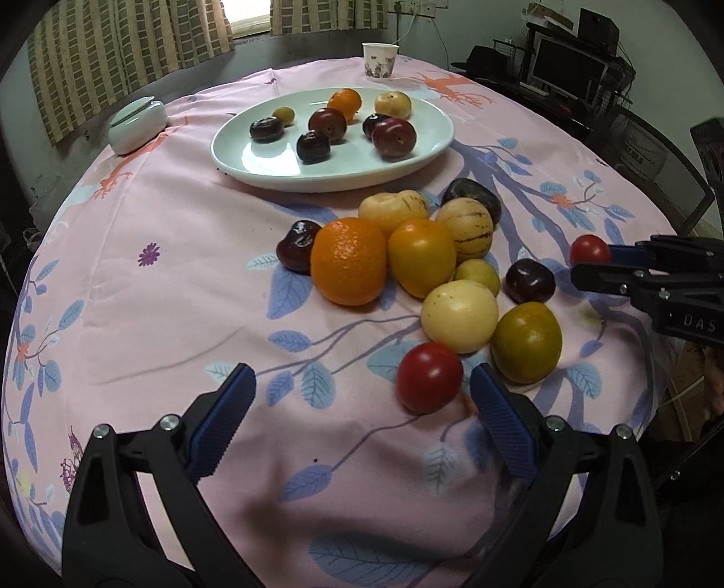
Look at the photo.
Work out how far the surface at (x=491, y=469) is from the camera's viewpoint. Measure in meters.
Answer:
Its depth is about 0.089 meters.
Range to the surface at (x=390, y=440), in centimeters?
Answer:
The surface at (x=390, y=440) sits about 10.8 centimeters away.
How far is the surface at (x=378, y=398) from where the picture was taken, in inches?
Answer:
4.9 inches.
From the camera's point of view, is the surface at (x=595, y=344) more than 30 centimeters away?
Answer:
no
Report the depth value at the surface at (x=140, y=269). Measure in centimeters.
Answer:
The depth is 17.8 centimeters.
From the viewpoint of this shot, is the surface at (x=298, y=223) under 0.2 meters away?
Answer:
yes
